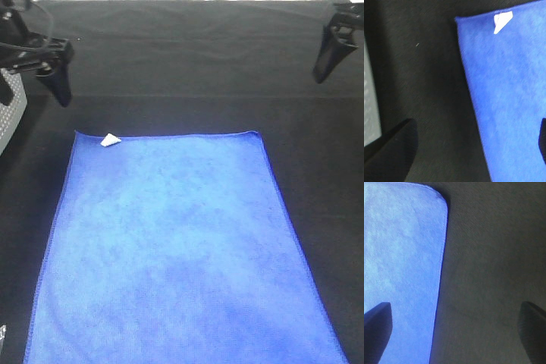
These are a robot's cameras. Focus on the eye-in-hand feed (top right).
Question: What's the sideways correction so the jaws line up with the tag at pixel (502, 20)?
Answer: Right 3.5cm

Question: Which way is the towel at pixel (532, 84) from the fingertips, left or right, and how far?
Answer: Right 8.2cm

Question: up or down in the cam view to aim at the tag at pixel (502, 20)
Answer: Up

